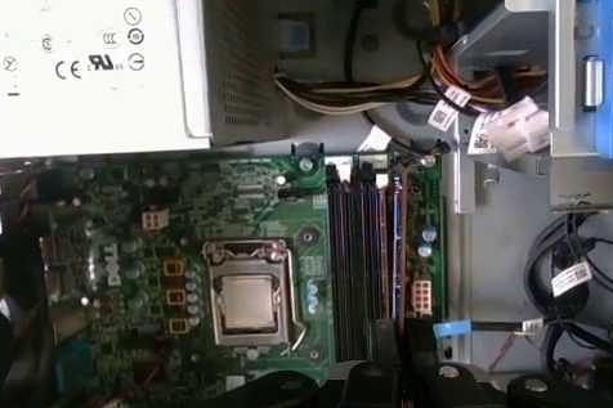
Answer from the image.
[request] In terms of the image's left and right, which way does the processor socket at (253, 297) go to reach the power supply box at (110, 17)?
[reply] Left.
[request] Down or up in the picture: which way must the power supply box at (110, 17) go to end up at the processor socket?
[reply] Down.
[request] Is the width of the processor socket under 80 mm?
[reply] Yep.
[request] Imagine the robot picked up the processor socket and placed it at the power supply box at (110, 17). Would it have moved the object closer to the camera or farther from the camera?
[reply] Closer.
